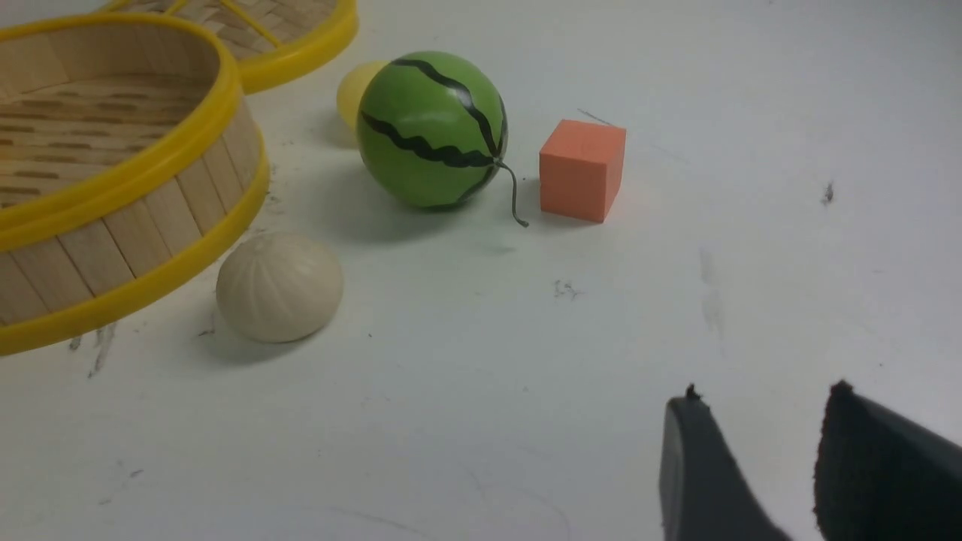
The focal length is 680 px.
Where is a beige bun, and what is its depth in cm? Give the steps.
Position in the image: (280, 285)
Edges: (216, 288), (343, 288)
Size in pixels = 343 - 216 = 127 px
Physical size ≈ 5.2 cm
Depth = focal length · physical size / size in pixels = 680 · 5.2 / 127 = 27.8 cm
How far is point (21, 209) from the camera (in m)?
0.27
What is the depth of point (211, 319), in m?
0.31
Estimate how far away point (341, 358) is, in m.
0.29
